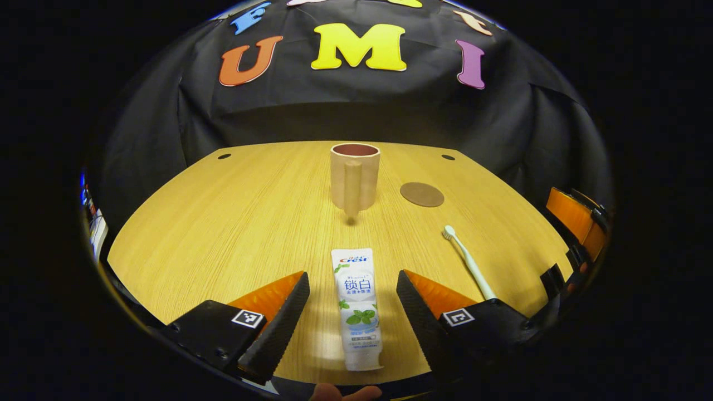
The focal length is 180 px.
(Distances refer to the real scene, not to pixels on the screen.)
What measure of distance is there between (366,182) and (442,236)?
0.456 ft

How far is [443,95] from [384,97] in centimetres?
24.1

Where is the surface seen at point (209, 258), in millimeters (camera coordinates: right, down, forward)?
(-189, 79, 164)

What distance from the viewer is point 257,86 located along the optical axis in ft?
1.465

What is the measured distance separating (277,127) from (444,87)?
0.674 metres

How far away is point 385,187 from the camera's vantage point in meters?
0.334

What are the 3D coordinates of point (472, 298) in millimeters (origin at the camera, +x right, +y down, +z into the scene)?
(133, 120, 142)

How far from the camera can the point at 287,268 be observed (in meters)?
0.178

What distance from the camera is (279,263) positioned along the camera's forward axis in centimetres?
18.1

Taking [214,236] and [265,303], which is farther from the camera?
[214,236]

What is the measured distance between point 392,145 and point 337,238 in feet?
1.623

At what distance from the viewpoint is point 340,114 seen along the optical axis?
0.569 m

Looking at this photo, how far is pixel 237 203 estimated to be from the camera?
26.9cm

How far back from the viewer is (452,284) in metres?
0.162

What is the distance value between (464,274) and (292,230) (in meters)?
0.232

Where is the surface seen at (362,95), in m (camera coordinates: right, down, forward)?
(0.030, -0.444, 0.524)

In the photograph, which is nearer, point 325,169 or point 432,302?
point 432,302

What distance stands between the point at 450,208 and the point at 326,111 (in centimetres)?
54.8

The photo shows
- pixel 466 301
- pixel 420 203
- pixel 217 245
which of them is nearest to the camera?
pixel 466 301

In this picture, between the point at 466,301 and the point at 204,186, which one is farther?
the point at 204,186

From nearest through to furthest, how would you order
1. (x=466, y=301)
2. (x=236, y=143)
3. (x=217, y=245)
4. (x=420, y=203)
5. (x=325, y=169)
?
(x=466, y=301)
(x=217, y=245)
(x=420, y=203)
(x=325, y=169)
(x=236, y=143)

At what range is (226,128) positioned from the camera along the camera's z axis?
0.534 m

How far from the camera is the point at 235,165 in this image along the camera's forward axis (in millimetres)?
415
